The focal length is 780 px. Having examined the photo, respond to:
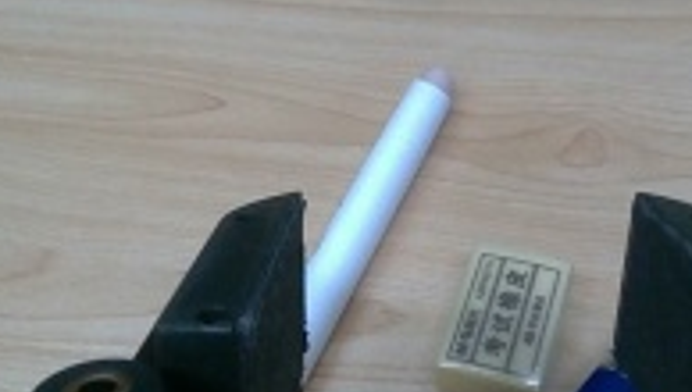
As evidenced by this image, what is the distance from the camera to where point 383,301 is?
0.592 feet

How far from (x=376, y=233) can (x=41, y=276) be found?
8.7 cm

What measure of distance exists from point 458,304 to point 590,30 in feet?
0.369

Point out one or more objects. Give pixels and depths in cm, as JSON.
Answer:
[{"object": "small cream rectangular eraser", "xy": [501, 333], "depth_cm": 15.7}, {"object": "white cylindrical marker", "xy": [376, 204], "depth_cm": 18.7}]

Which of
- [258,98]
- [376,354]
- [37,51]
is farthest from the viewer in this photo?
[37,51]

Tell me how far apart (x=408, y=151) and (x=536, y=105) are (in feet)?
0.143

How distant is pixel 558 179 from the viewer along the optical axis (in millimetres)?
197

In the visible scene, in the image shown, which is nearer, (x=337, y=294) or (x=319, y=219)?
(x=337, y=294)

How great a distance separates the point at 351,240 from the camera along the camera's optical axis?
7.10 inches

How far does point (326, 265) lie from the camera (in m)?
0.176

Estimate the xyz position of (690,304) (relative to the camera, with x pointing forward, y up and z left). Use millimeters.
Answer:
(83, -12, -38)

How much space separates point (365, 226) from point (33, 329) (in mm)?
84

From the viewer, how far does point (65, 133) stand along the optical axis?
0.235 m

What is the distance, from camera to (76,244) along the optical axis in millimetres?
206

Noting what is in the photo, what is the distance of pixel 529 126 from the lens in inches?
8.26

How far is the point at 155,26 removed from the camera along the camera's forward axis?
263 mm

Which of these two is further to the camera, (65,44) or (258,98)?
(65,44)

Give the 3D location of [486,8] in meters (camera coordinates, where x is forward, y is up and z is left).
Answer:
(0.246, 0.059, -0.045)
